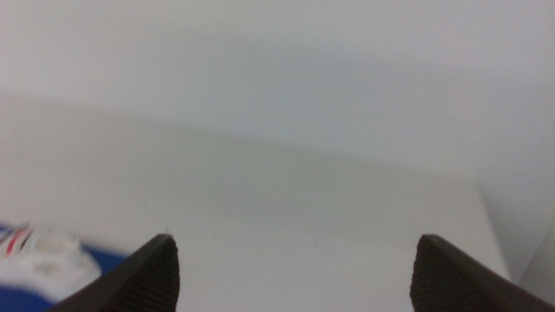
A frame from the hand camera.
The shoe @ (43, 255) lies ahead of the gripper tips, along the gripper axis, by 22 centimetres.
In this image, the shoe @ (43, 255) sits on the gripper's left.
